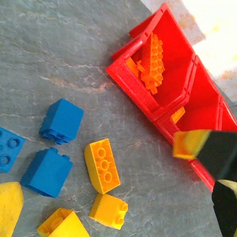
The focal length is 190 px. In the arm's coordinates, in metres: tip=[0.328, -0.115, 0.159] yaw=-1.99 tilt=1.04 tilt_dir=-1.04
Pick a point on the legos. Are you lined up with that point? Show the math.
Legos: at (102, 165)
Going straight down, the gripper lands at: (26, 187)
Gap right in the picture ≈ 0.100 m
Gap up in the picture ≈ 0.027 m
Picture right, in the arm's axes = (cos(yaw), sin(yaw)) = (cos(-1.99), sin(-1.99)) = (-0.407, -0.913)
Picture up, in the arm's axes = (-sin(yaw), cos(yaw)) = (0.913, -0.407)
Move = gap right × picture right + gap up × picture up = 0.100 × (-0.407, -0.913) + 0.027 × (0.913, -0.407) = (-0.016, -0.102) m
Goal = tip + move = (0.328, -0.115) + (-0.016, -0.102) = (0.312, -0.217) m
Length of the move = √((-0.016)² + (-0.102)²) = 0.103 m
Lined up (within 0.02 m)? 0.103 ≥ 0.02, so no
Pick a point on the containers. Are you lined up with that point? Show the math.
Containers: at (130, 93)
Going straight down, the gripper lands at: (26, 187)
Gap right in the picture ≈ 0.140 m
Gap up in the picture ≈ 0.138 m
Picture right, in the arm's axes = (cos(yaw), sin(yaw)) = (cos(-1.99), sin(-1.99)) = (-0.407, -0.913)
Picture up, in the arm's axes = (-sin(yaw), cos(yaw)) = (0.913, -0.407)
Move = gap right × picture right + gap up × picture up = 0.140 × (-0.407, -0.913) + 0.138 × (0.913, -0.407) = (0.069, -0.184) m
Goal = tip + move = (0.328, -0.115) + (0.069, -0.184) = (0.397, -0.299) m
Length of the move = √(0.069² + (-0.184)²) = 0.197 m
Lined up (within 0.02 m)? 0.197 ≥ 0.02, so no
